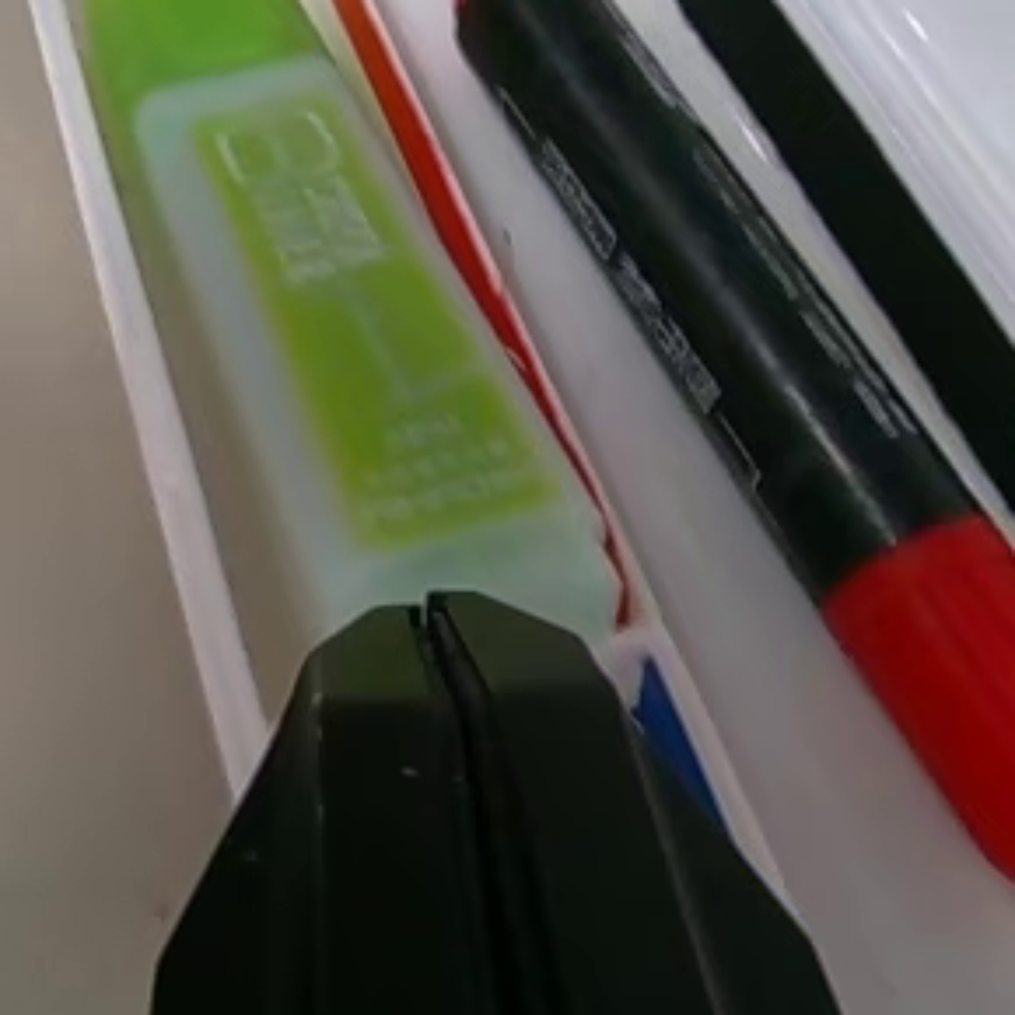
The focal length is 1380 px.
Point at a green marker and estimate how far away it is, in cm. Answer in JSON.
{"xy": [411, 463], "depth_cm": 12.7}
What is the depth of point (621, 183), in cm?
15.6
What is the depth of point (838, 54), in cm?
16.4
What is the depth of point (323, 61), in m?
0.161
